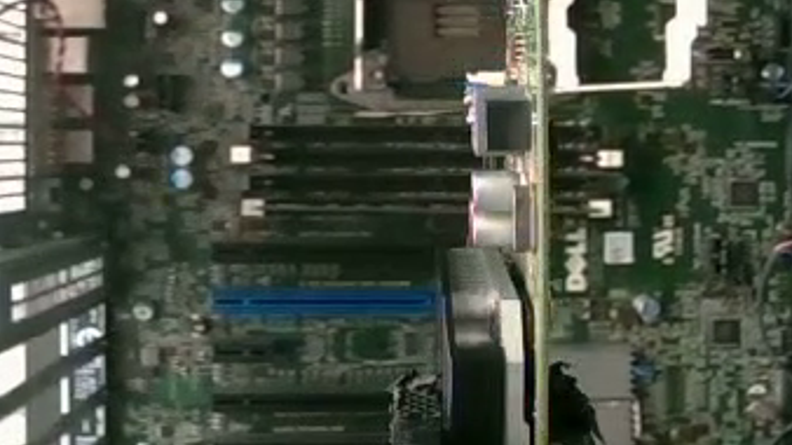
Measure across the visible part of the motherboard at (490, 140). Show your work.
Actual size ~ 28.7 cm
Endpoints: (95, 153), (782, 131)
Size in pixels = sqrt((782 - 95)**2 + (153 - 131)**2) = 687 px
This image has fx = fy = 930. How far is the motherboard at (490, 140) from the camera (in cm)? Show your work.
Distance = focal length * actual size / size in pixels = 930 * 28.7 / 687 = 38.9 cm
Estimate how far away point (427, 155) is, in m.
0.383
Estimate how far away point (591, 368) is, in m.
0.383
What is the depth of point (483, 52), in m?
0.385
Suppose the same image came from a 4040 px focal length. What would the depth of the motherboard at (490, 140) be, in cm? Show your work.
Distance = focal length * actual size / size in pixels = 4040 * 28.7 / 687 = 168.8 cm
